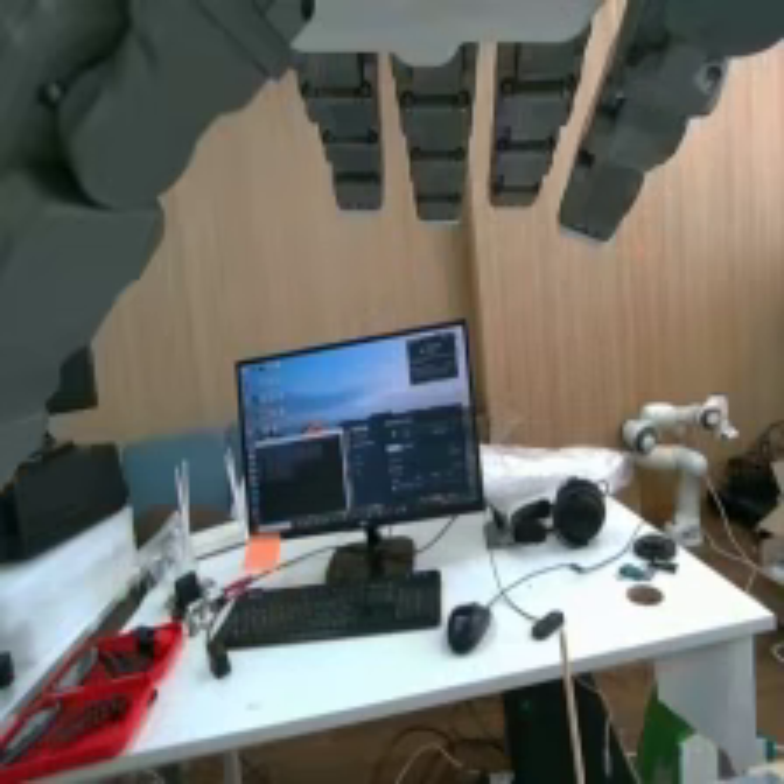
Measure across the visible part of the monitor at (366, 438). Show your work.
Physical span ≈ 52.0 cm
Opposite edges: (245, 451), (475, 427)
Span in the image = √((475 − 245)² + (451 − 427)²) = 231 px
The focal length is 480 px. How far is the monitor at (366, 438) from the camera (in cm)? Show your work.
Depth = focal length × physical span ÷ span in the image = 480 × 52.0 ÷ 231 = 108.1 cm
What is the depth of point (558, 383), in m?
2.575
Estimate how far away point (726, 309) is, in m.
2.704
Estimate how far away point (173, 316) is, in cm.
270.6
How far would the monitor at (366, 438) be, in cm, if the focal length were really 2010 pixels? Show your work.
Depth = focal length × physical span ÷ span in the image = 2010 × 52.0 ÷ 231 = 452.5 cm
